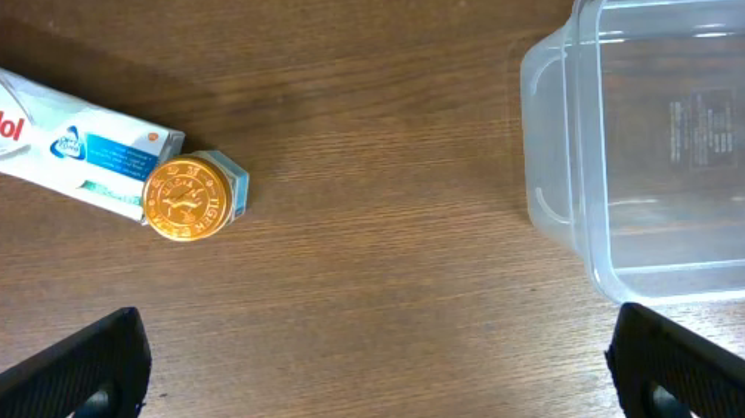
The remaining forward travel before the fingers are even with the container at column 689, row 80 is 20.8 cm.
Relative to the gripper, the container at column 689, row 80 is on the right.
